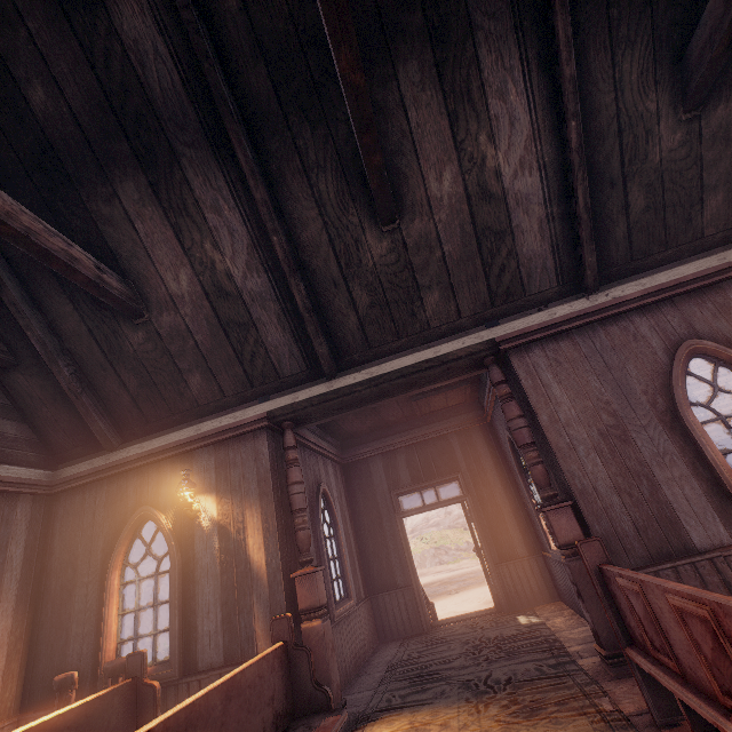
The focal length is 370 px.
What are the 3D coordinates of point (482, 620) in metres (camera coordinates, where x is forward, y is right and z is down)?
(7.14, 2.26, 4.96)

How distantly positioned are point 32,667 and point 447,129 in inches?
366

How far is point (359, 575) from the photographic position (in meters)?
7.91

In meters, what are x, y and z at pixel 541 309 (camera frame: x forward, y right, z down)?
(5.50, 2.64, -0.85)

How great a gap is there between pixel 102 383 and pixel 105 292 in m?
1.81

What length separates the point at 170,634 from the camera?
4824 mm

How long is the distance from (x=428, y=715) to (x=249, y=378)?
4801mm

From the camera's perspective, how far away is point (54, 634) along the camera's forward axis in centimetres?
527

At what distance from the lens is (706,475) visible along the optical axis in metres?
4.16

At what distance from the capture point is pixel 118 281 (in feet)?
17.1

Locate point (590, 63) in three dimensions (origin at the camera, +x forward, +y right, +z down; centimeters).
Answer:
(448, 275, -370)

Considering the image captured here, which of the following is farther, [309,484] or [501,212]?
[309,484]

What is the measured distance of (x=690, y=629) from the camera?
2.03 metres

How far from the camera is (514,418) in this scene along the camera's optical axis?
495cm

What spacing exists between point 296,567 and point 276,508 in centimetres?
92

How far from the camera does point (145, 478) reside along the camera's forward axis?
5.91 metres

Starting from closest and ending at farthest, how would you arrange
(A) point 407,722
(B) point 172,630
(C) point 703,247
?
(A) point 407,722
(B) point 172,630
(C) point 703,247

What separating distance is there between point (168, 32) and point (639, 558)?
8.14m

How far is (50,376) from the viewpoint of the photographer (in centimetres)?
595

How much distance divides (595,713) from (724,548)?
2216mm

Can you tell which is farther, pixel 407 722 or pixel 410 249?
pixel 410 249

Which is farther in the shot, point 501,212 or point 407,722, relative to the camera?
point 501,212

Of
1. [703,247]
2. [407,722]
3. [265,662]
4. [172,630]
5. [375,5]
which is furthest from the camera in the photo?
[703,247]
